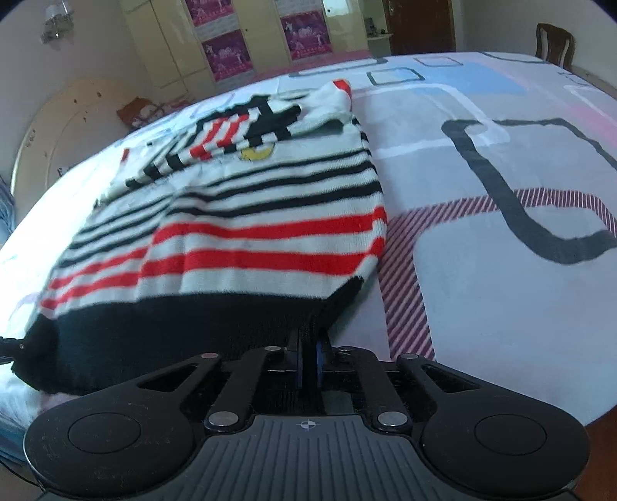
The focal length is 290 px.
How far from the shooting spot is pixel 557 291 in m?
0.147

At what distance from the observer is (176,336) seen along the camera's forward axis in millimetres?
190

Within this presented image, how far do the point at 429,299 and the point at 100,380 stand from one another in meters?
0.240

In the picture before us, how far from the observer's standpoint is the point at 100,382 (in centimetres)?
15.8

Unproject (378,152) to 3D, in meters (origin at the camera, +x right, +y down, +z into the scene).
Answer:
(0.073, -0.123, 0.287)

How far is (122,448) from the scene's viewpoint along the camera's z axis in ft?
0.130

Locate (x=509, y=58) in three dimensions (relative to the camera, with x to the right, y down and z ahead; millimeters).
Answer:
(584, -611, 520)

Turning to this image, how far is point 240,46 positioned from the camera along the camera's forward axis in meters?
2.027

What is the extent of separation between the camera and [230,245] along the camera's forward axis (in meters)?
0.236

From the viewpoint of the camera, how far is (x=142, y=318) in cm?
20.6

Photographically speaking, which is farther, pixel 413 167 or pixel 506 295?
pixel 413 167

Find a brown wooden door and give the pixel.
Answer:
(420,25)

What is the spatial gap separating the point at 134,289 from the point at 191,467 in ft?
0.781

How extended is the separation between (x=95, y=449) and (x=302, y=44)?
291.7 cm

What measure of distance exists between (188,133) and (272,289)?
0.398 metres

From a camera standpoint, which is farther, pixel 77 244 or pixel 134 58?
pixel 134 58

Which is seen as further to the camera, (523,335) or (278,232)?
(278,232)

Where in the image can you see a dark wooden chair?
(555, 40)

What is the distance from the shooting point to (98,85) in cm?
134.2
